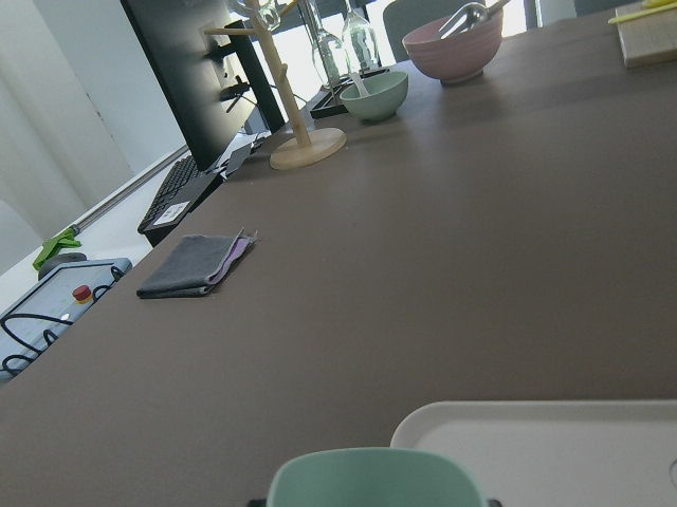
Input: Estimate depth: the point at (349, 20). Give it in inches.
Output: 45 inches
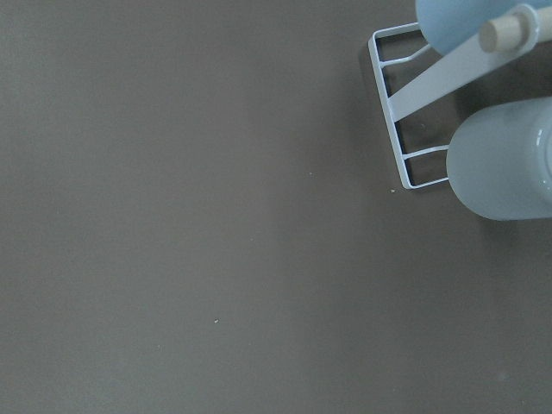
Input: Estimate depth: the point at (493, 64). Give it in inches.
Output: 7 inches
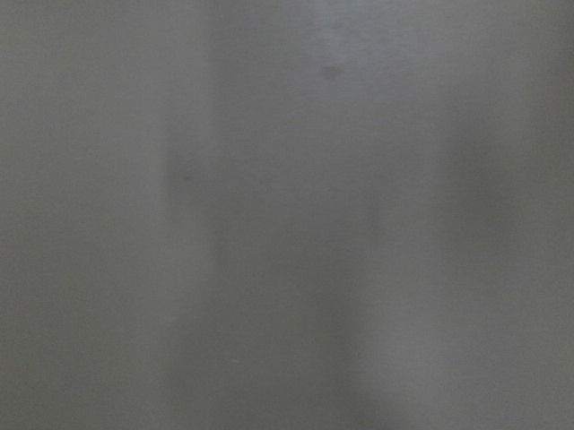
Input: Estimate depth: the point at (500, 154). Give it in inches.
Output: 9 inches
